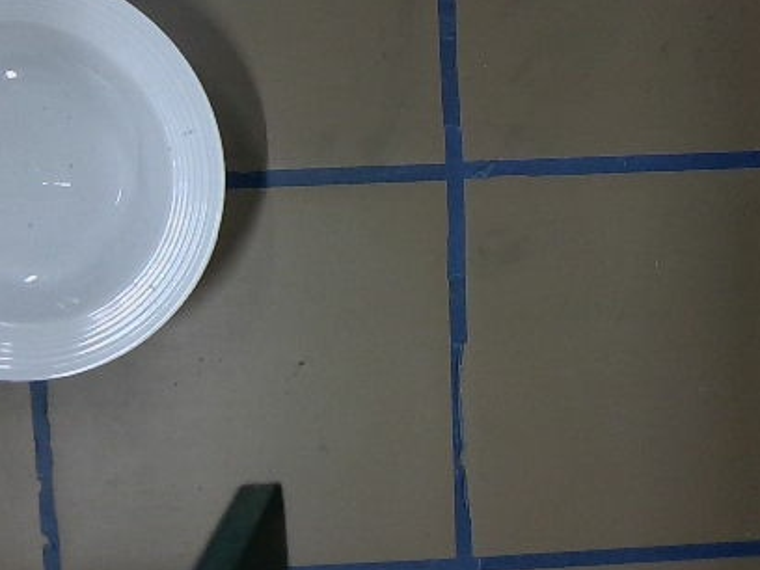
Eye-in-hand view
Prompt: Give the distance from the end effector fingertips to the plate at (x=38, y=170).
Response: Roughly 0.423 m.

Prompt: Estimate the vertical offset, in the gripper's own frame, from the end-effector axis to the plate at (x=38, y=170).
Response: Up: 0.030 m.

